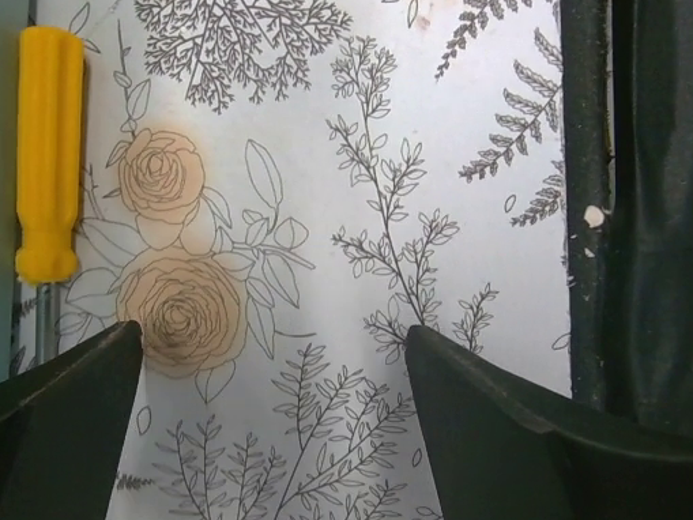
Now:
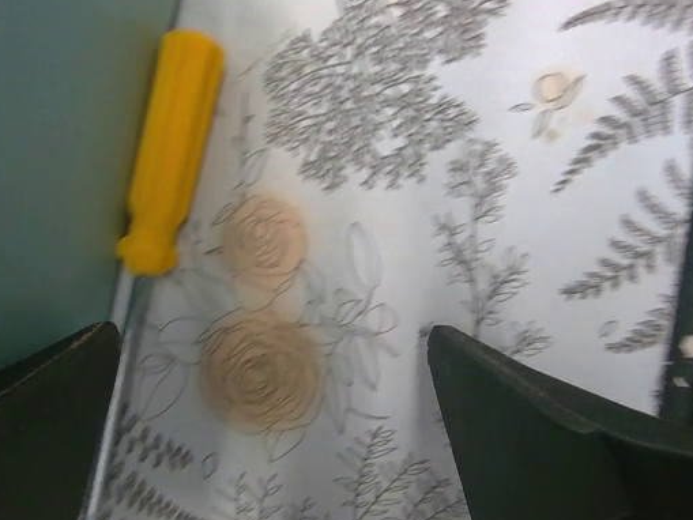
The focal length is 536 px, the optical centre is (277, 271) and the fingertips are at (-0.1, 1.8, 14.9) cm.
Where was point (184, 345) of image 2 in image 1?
[96, 298]
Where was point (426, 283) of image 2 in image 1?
[330, 189]
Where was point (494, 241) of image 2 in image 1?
[387, 136]
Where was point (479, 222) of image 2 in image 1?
[370, 119]
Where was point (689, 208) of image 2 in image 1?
[560, 74]
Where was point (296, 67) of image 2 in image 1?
out of view
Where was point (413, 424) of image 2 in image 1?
[341, 335]
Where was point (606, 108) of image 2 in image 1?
out of view
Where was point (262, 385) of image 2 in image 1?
[184, 325]
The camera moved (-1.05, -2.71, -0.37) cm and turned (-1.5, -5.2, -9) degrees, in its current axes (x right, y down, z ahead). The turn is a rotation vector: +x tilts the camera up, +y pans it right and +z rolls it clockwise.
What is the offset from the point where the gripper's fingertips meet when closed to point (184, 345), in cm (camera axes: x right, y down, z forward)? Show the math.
In image 1: (96, 298)
Lens distortion: small
Without the rotation = (96, 298) rotated by (1.5, 5.2, 9) degrees = (148, 259)
Disparity in y = 259 - 345 = -86 px
Pixels from centre = 259 - 271 = -12 px
Depth = (focal length * move down - pixels from centre * move ahead) / disparity = (536 * (-2.71) - (-12) * (-0.37)) / (-86) = (-1452.56 - 4.44) / (-86) = -1457 / (-86) = 16.9 cm
Right of the camera = (x - centre x) * depth / focal length = (184 - 277) * 16.9 / 536 = -2.9 cm
Down from the camera = (y - centre y) * depth / focal length = (345 - 271) * 16.9 / 536 = 2.3 cm
From the fingertips = (right, down, depth) - fingertips = (-2.9, 2.3, 16.9) - (-0.1, 1.8, 14.9) = (-2.8, 0.5, 2.0) cm
Between the fingers? no
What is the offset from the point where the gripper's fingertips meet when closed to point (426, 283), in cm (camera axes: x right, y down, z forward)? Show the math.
In image 1: (330, 189)
Lens distortion: small
Without the rotation = (330, 189) rotated by (1.5, 5.2, 9) degrees = (393, 187)
Disparity in y = 187 - 283 = -96 px
Pixels from centre = 187 - 271 = -84 px
Depth = (focal length * move down - pixels from centre * move ahead) / disparity = (536 * (-2.71) - (-84) * (-0.37)) / (-96) = (-1452.56 - 31.08) / (-96) = -1483.64 / (-96) = 15.5 cm
Right of the camera = (x - centre x) * depth / focal length = (426 - 277) * 15.5 / 536 = 4.3 cm
Down from the camera = (y - centre y) * depth / focal length = (283 - 271) * 15.5 / 536 = 0.3 cm
From the fingertips = (right, down, depth) - fingertips = (4.3, 0.3, 15.5) - (-0.1, 1.8, 14.9) = (4.4, -1.5, 0.6) cm
Between the fingers? maybe
